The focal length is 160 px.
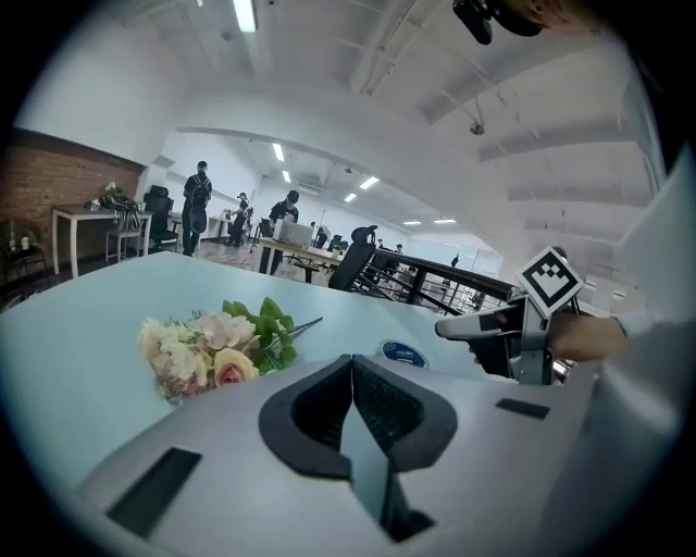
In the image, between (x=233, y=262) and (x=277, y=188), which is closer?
(x=233, y=262)

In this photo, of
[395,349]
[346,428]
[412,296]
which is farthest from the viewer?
[412,296]

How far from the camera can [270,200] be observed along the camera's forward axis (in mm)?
5280

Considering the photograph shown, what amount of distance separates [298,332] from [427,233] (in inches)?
247.76

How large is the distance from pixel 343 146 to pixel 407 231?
176.78 inches

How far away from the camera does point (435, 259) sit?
5.20 metres

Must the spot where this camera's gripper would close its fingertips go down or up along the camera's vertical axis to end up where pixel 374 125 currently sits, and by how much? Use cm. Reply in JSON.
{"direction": "up", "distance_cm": 233.7}

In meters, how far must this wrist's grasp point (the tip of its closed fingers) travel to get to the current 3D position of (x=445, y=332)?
0.15

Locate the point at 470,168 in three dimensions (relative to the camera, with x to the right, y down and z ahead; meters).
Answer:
(2.386, -2.145, 2.456)

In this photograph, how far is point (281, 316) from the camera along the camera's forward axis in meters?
0.20

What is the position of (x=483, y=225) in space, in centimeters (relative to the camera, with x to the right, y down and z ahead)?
(285.3, -108.5, 285.0)

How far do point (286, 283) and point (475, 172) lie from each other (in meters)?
4.01

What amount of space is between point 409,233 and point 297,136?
16.625ft

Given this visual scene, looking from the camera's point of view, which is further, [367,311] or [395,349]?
[367,311]

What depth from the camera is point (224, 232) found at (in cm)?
440.9

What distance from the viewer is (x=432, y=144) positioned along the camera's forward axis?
86.28 inches

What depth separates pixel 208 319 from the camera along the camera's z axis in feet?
0.47

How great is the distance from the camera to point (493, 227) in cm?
293.4

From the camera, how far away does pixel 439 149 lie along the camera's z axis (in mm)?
2244

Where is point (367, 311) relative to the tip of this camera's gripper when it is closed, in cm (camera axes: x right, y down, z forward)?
(4.9, 5.9, 40.8)

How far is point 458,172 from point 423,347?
3469 millimetres

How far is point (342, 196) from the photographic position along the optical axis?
219.13 inches

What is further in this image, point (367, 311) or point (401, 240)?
point (401, 240)

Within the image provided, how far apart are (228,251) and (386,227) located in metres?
4.96

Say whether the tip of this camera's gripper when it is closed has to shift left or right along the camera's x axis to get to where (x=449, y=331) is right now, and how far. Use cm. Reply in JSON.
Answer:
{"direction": "right", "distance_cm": 12.6}

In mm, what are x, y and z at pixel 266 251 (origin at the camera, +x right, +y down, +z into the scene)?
(-1224, -369, 2283)

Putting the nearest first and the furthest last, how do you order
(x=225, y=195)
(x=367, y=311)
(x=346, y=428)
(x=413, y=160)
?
(x=346, y=428) < (x=367, y=311) < (x=413, y=160) < (x=225, y=195)
